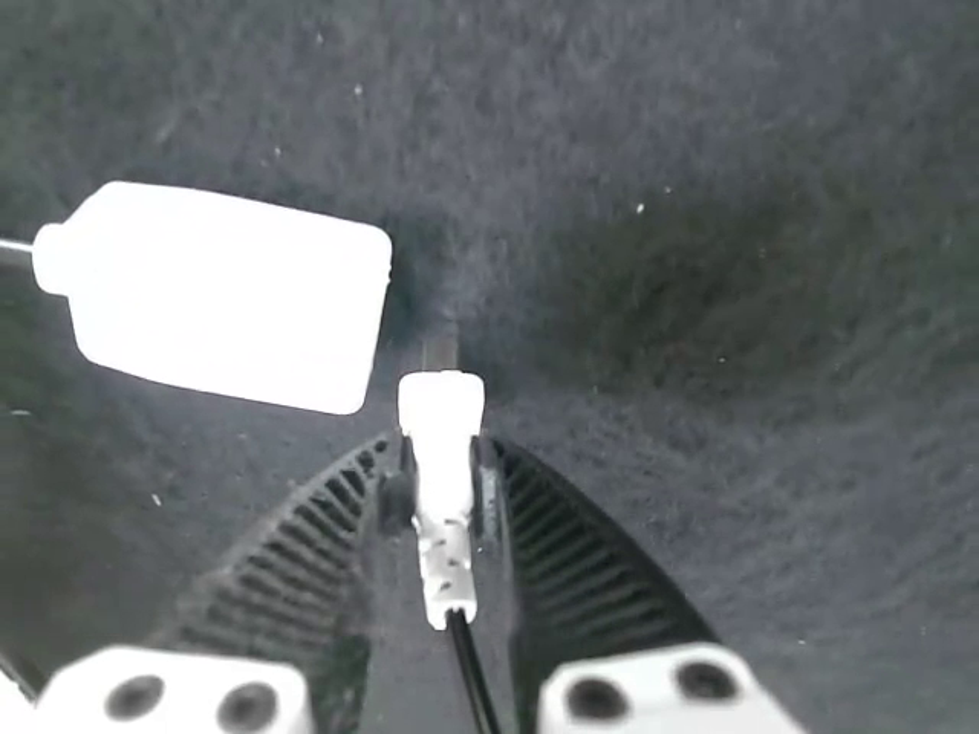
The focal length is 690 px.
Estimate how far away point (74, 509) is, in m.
0.171
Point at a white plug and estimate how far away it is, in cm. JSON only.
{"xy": [441, 410], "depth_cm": 12.2}
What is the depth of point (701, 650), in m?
0.080
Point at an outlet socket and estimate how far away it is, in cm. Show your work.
Location: (216, 298)
Edge pixels: (185, 387), (222, 195)
Span in the image = √((222 − 185)² + (387 − 195)²) = 196 px
Physical span ≈ 3.3 cm
Depth = focal length × physical span / span in the image = 690 × 3.3 / 196 = 11.6 cm
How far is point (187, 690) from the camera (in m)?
0.073
